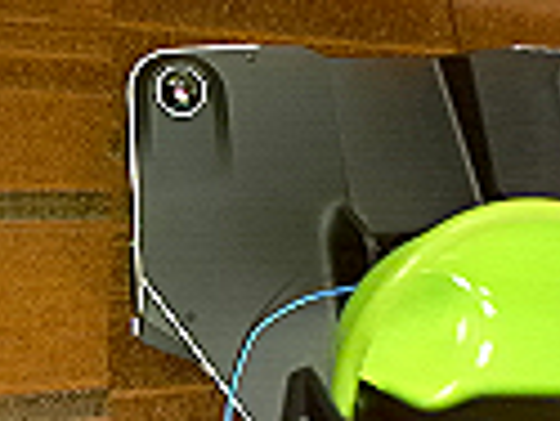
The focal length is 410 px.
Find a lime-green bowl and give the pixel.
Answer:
(481,315)

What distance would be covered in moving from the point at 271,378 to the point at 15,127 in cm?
57.3

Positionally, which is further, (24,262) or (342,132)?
(24,262)

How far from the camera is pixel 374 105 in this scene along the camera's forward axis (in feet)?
1.731

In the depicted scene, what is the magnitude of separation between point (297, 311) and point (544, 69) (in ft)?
1.529

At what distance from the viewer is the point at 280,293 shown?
16.54 inches

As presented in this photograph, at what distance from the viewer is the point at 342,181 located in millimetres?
472

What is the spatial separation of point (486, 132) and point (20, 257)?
710 millimetres

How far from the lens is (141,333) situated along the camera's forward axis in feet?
1.298

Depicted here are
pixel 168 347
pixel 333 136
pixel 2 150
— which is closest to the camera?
pixel 168 347

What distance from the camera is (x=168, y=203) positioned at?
41.5 centimetres

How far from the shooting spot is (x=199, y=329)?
1.298 ft

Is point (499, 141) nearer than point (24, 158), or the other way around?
point (499, 141)

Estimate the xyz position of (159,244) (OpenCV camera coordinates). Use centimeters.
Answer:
(-12.3, 3.4, 40.4)

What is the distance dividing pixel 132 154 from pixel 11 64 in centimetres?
40.8

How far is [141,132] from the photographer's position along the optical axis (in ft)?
1.386

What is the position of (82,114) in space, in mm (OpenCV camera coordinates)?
(-333, -163, 664)

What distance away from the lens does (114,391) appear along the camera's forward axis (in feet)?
2.151
